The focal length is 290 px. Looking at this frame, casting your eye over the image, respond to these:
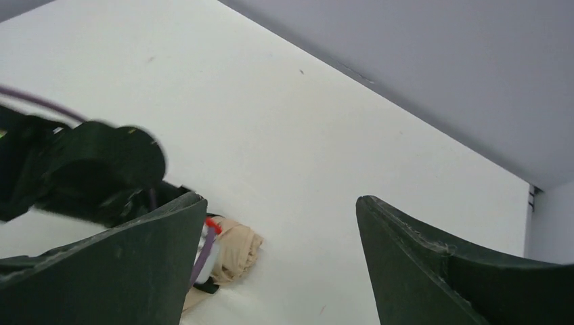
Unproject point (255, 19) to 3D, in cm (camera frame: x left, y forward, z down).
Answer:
(7.4, 73.6, -36.0)

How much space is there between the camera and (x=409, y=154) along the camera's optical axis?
0.610m

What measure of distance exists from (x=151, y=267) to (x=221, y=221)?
344mm

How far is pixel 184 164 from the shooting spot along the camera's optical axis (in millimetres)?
497

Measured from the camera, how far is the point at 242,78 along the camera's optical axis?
620 millimetres

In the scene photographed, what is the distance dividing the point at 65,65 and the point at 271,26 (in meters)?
0.454

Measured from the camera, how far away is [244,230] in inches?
17.01

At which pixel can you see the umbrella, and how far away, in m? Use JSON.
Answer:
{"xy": [239, 250], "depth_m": 0.409}

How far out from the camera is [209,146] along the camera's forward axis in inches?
20.64

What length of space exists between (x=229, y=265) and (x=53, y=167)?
0.808 ft

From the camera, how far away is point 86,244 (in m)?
0.079

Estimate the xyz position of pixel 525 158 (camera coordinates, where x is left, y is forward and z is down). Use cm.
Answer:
(-53.4, 63.9, -0.6)

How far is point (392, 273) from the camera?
102 millimetres

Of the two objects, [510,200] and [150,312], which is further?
[510,200]

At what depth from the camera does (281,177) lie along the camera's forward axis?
523mm

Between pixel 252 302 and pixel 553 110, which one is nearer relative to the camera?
pixel 252 302

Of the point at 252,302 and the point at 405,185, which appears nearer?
the point at 252,302

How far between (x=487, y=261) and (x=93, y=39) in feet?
2.419
